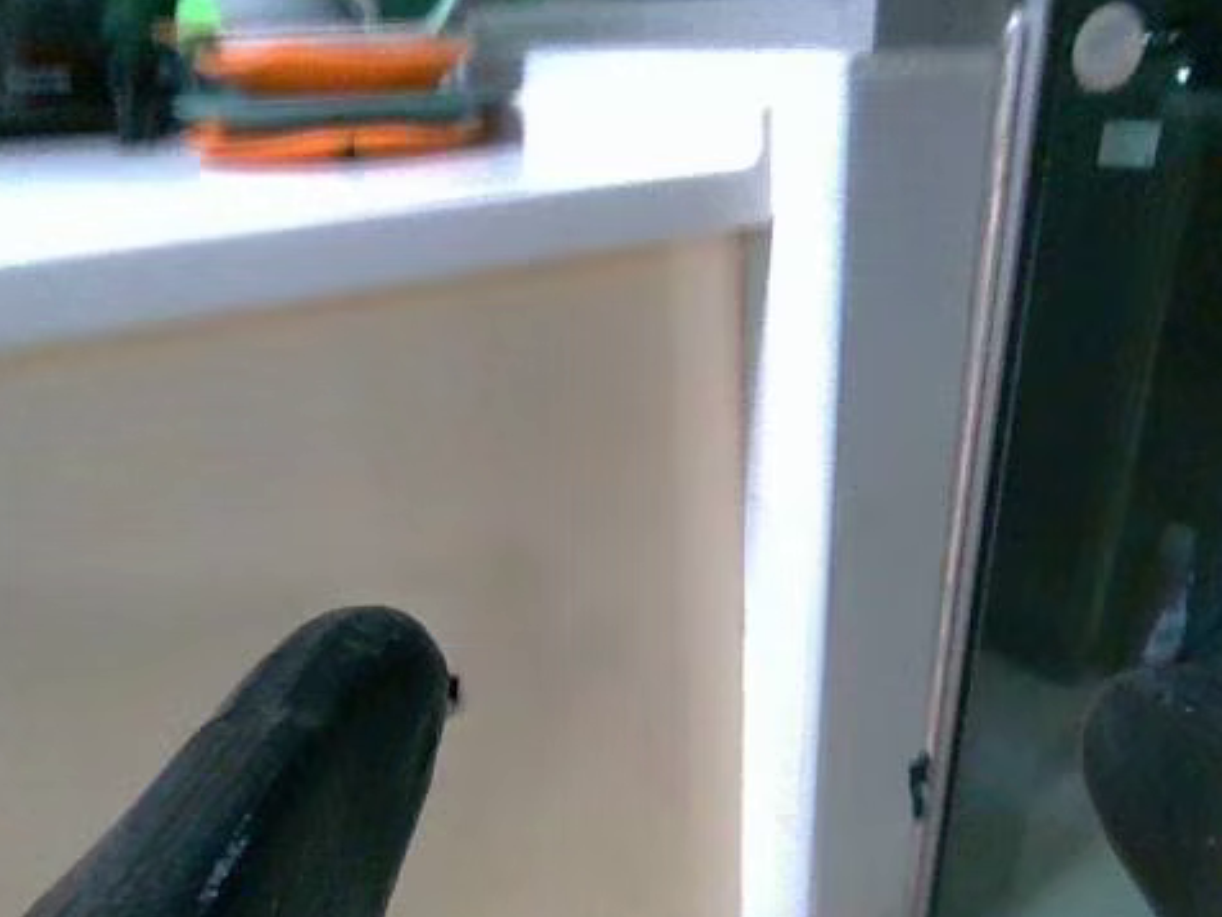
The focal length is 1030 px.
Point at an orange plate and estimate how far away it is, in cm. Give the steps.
Location: (381, 139)
Opposite edges: (199, 147), (478, 139)
Size in the image = sqrt((478 - 199)**2 + (147 - 139)**2) = 279 px
True size ~ 18.6 cm
Distance = focal length * true size / size in the image = 1030 * 18.6 / 279 = 68.7 cm
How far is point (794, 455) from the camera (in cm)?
67.6
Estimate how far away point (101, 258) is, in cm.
42.6
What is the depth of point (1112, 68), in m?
0.701
